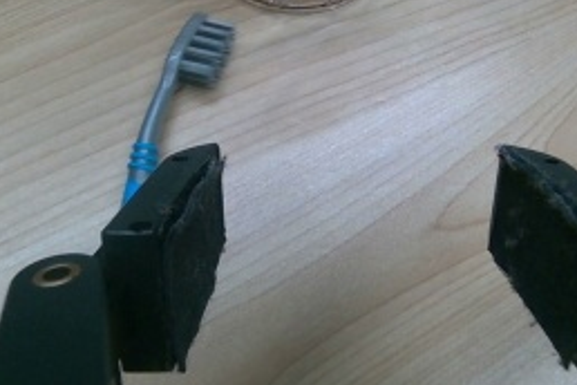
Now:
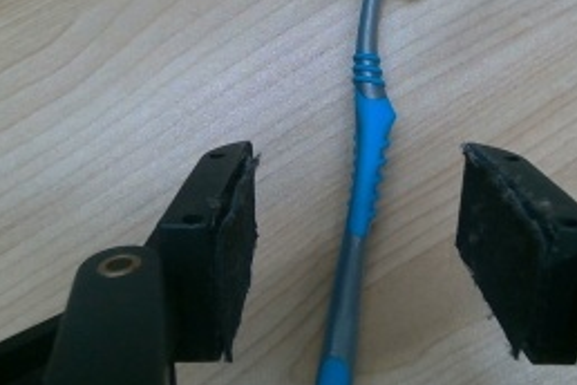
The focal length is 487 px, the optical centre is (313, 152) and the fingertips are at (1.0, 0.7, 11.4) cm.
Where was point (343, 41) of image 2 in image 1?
[134, 135]
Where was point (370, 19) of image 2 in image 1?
[153, 116]
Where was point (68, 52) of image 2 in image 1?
out of view
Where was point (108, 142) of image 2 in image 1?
out of view
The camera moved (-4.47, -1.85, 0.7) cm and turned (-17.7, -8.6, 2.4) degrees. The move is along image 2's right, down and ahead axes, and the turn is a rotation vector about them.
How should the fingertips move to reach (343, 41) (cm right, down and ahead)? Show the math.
Match in image 1: (134, 135)
Lens distortion: small
Without the rotation = (134, 135) rotated by (17.7, 8.6, -2.4) degrees = (202, -12)
Disparity in x = 202 - 343 = -141 px
Pixels from centre = 202 - 313 = -111 px
Depth = (focal length · move right - pixels from centre · move ahead) / disparity = (487 · (-4.47) - (-111) · 0.7) / (-141) = (-2176.89 - (-77.7)) / (-141) = -2099.19 / (-141) = 14.9 cm
Right of the camera = (x - centre x) · depth / focal length = (343 - 313) · 14.9 / 487 = 0.9 cm
Down from the camera = (y - centre y) · depth / focal length = (41 - 152) · 14.9 / 487 = -3.4 cm
From the fingertips = (right, down, depth) - fingertips = (0.9, -3.4, 14.9) - (1.0, 0.7, 11.4) = (-0.1, -4.1, 3.5) cm
Between the fingers? no
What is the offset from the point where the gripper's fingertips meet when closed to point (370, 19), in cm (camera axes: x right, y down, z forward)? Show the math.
Match in image 1: (153, 116)
Lens distortion: small
Without the rotation = (153, 116) rotated by (17.7, 8.6, -2.4) degrees = (218, -34)
Disparity in x = 218 - 370 = -152 px
Pixels from centre = 218 - 313 = -95 px
Depth = (focal length · move right - pixels from centre · move ahead) / disparity = (487 · (-4.47) - (-95) · 0.7) / (-152) = (-2176.89 - (-66.5)) / (-152) = -2110.39 / (-152) = 13.9 cm
Right of the camera = (x - centre x) · depth / focal length = (370 - 313) · 13.9 / 487 = 1.6 cm
Down from the camera = (y - centre y) · depth / focal length = (19 - 152) · 13.9 / 487 = -3.8 cm
From the fingertips = (right, down, depth) - fingertips = (1.6, -3.8, 13.9) - (1.0, 0.7, 11.4) = (0.6, -4.5, 2.5) cm
Between the fingers? no
